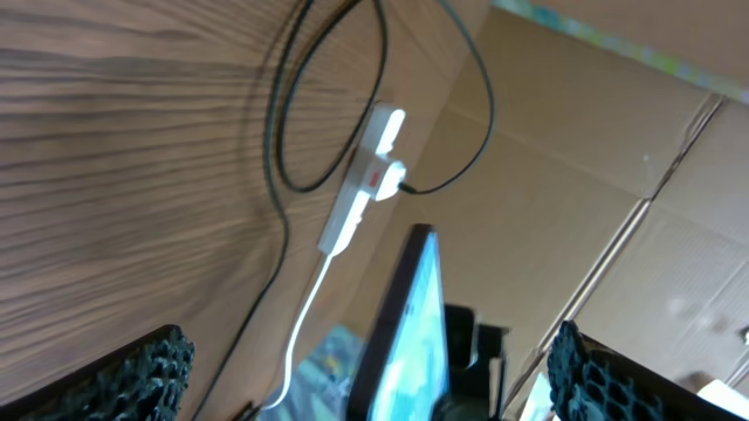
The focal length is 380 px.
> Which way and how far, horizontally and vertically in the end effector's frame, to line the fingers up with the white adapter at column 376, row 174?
Right by 0.1 centimeters, down by 8.5 centimeters.
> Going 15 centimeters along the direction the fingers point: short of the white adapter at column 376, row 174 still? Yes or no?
Yes.
